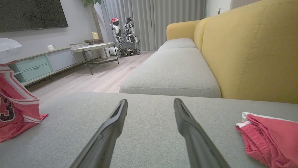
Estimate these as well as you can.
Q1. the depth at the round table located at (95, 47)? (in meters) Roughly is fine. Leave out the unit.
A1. 2.0

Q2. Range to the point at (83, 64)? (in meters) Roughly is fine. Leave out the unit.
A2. 2.9

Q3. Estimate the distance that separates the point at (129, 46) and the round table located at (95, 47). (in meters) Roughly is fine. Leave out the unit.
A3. 1.5

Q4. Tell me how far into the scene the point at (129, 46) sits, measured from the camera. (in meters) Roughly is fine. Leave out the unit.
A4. 3.3

